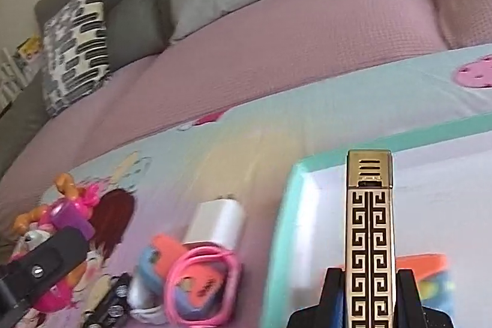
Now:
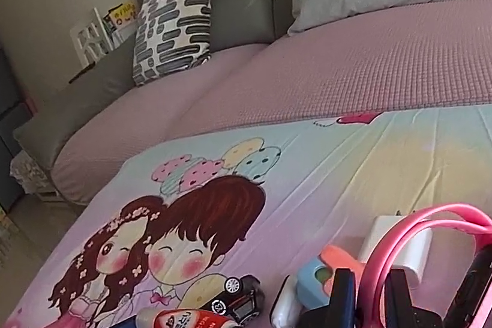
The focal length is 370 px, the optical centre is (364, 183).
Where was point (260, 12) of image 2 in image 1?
[150, 24]
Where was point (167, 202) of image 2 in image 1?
hidden
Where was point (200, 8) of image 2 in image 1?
[94, 32]
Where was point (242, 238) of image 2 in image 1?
[120, 241]
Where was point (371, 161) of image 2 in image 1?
[210, 156]
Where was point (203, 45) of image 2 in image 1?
[102, 68]
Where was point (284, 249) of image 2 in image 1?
[146, 244]
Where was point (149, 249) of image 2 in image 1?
hidden
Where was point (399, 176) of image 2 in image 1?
[229, 165]
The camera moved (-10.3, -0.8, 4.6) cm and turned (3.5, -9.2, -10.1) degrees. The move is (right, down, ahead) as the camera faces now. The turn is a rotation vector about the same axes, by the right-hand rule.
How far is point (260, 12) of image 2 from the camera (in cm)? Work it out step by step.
Match in image 1: (150, 24)
Lens distortion: too large to triangulate
Estimated depth ≈ 102.8 cm
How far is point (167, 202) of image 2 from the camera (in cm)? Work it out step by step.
Match in image 1: hidden, so can't triangulate
Estimated depth ≈ 39.9 cm
